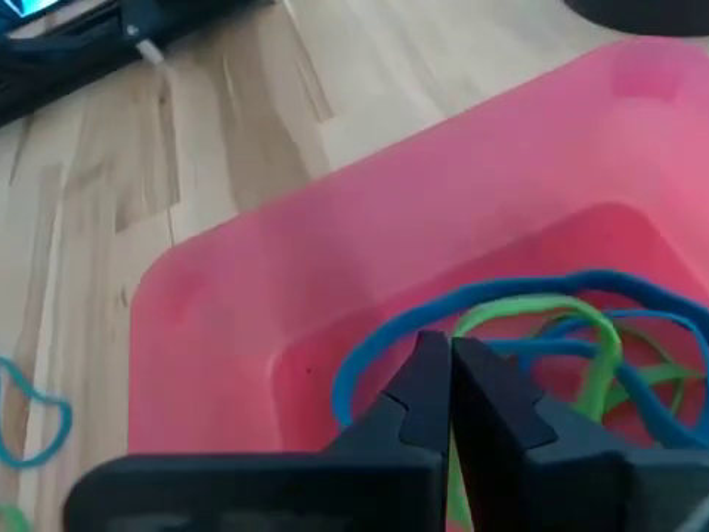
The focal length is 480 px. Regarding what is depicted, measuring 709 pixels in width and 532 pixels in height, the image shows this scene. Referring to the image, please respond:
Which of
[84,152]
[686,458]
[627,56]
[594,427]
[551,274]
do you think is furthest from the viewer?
[84,152]

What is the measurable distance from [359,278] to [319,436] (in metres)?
0.065

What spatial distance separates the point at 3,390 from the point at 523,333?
0.252m

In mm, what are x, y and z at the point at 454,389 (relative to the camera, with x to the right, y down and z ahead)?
(19, 23, 87)

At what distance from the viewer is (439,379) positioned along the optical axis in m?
0.079

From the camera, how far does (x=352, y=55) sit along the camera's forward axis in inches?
11.88

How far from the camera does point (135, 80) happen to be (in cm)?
38.0

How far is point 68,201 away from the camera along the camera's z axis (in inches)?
12.78

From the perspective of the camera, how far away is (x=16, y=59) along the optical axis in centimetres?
38.5

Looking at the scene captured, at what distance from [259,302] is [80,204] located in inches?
7.39

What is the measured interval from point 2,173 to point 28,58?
0.090 metres

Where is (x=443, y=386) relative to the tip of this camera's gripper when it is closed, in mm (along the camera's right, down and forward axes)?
(-9, 1, -30)

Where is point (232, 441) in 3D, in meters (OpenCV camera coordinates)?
(-0.045, 0.066, 0.186)

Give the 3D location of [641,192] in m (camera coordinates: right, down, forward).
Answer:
(0.115, -0.029, 0.179)

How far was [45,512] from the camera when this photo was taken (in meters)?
0.210

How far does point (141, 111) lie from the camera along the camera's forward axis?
13.86 inches

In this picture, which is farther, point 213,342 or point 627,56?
point 213,342

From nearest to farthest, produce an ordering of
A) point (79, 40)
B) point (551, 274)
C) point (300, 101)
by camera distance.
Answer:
point (551, 274)
point (300, 101)
point (79, 40)

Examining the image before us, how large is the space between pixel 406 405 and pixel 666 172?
0.528ft

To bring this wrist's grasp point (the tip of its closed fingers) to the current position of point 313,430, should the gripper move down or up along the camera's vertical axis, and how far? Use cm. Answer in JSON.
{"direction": "down", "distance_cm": 4.3}

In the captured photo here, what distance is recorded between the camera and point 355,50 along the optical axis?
0.996 feet

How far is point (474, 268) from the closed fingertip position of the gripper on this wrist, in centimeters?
9.1

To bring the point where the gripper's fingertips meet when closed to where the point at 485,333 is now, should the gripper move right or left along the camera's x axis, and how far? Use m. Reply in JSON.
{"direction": "right", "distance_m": 0.025}

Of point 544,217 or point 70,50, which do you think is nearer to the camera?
point 544,217

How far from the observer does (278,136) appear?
0.284 m

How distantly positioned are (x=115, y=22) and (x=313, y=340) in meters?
0.318

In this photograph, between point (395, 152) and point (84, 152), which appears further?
point (84, 152)
